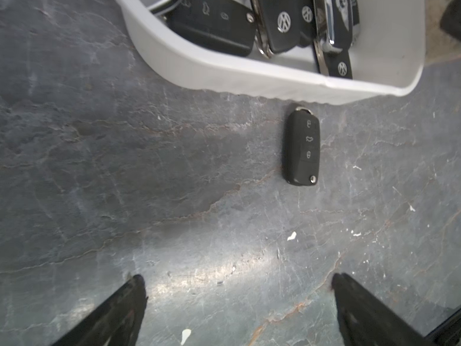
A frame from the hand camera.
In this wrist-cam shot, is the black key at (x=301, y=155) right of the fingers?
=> yes
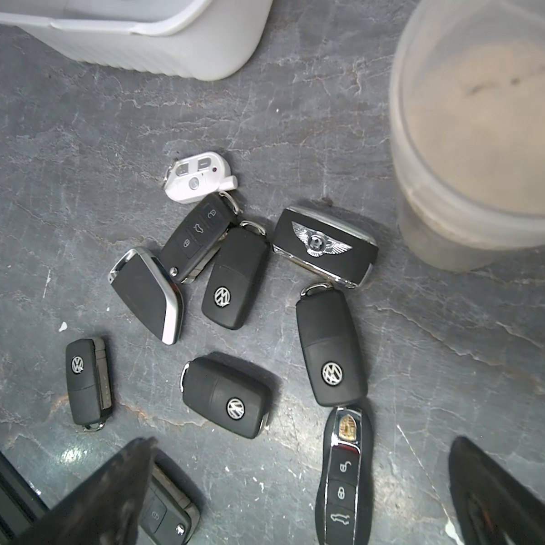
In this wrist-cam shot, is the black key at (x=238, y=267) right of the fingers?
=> no
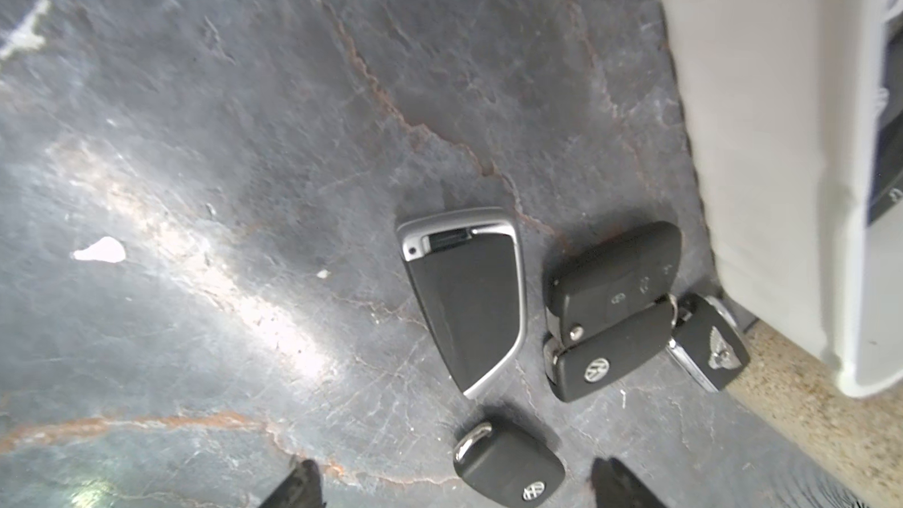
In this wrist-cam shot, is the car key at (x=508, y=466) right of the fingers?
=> yes
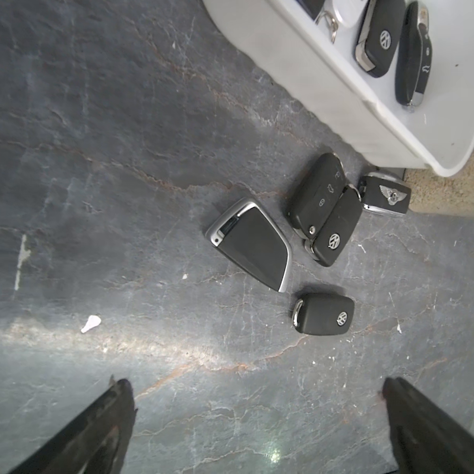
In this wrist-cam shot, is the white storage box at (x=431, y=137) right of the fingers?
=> yes
